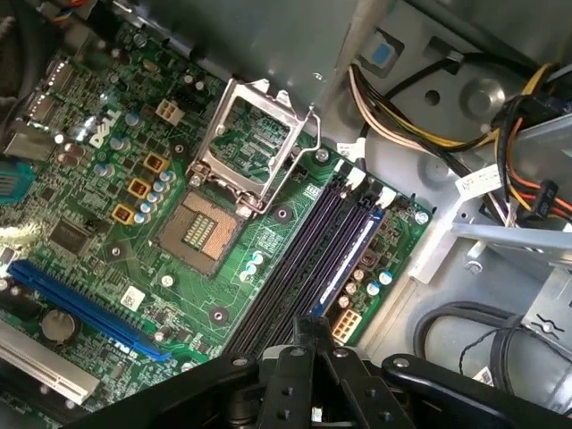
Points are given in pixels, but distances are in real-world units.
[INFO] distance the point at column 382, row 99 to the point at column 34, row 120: 20.8 cm
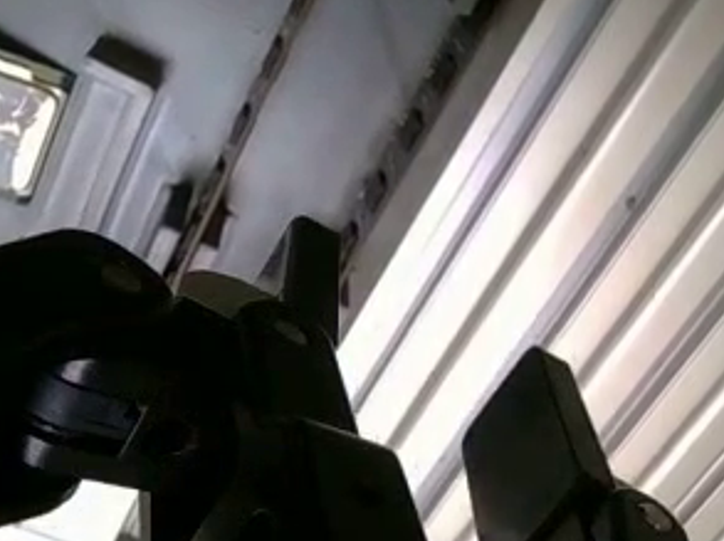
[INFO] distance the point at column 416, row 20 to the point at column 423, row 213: 5.2 cm
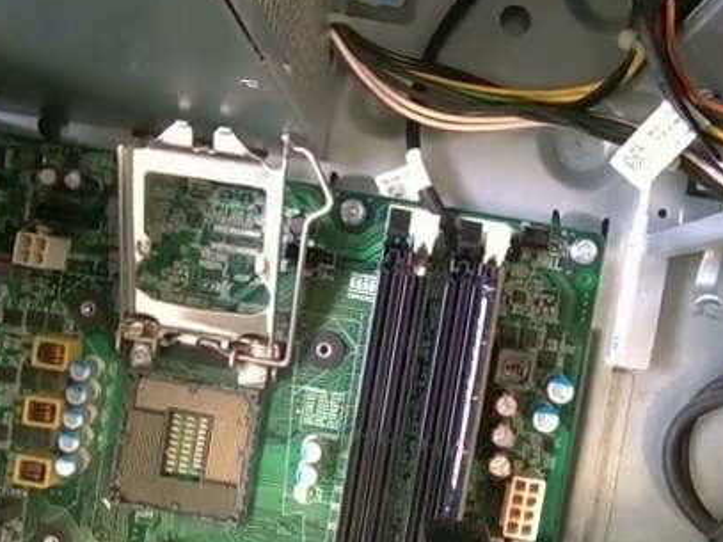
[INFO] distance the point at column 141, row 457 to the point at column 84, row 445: 1.8 cm
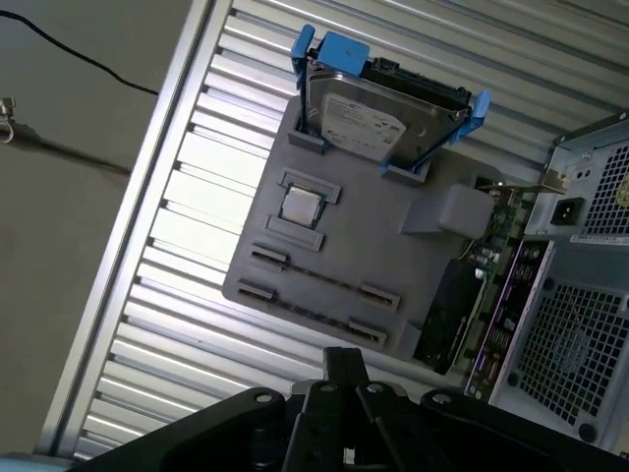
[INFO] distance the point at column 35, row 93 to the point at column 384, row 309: 134.7 cm
